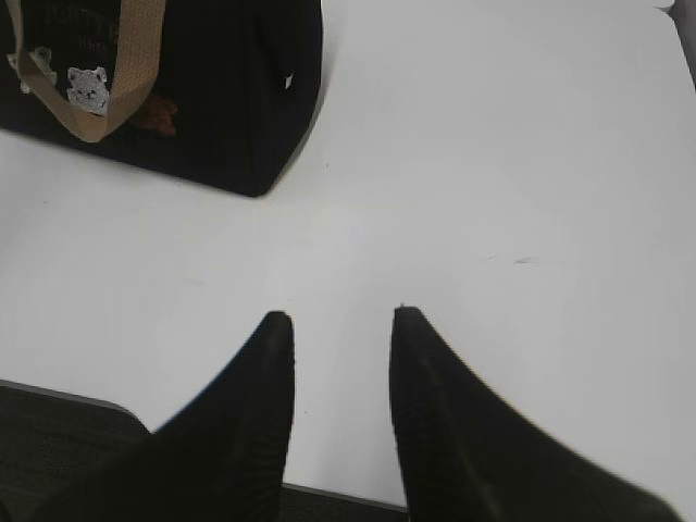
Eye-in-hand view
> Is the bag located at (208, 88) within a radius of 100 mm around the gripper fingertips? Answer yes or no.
No.
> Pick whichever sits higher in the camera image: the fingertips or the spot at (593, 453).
The fingertips.
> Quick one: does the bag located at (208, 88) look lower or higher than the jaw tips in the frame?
Higher.
